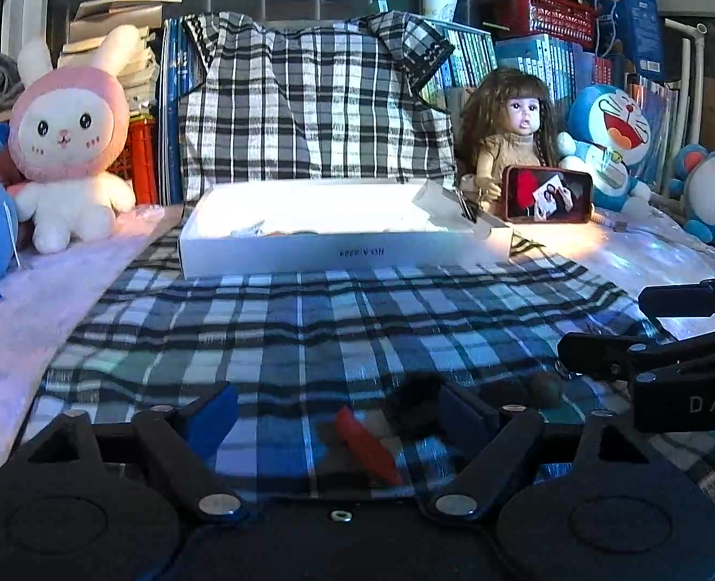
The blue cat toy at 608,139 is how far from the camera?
0.561m.

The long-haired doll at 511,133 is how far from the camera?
0.553m.

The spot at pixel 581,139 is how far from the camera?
0.600m.

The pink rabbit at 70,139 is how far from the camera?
0.360m.

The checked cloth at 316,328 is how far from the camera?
0.261m.

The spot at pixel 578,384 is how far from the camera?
0.212m.

